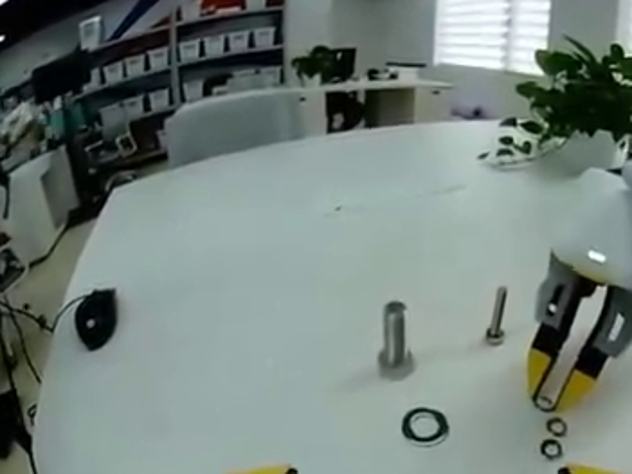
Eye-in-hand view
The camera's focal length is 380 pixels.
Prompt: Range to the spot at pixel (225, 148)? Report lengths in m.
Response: Estimated at 1.109 metres.

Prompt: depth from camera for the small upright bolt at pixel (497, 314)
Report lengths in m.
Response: I'd say 0.317 metres.

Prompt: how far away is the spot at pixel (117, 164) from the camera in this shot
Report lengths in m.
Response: The depth is 3.427 metres.

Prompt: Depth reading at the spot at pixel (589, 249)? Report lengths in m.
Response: Approximately 0.166 metres.

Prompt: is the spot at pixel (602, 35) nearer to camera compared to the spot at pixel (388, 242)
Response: no

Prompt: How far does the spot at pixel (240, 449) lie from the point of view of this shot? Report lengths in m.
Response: 0.264 metres.

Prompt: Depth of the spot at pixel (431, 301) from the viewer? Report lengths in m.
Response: The camera is 0.395 metres from the spot at pixel (431, 301).

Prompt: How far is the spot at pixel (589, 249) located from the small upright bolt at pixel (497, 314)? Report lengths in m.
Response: It comes to 0.166 metres.

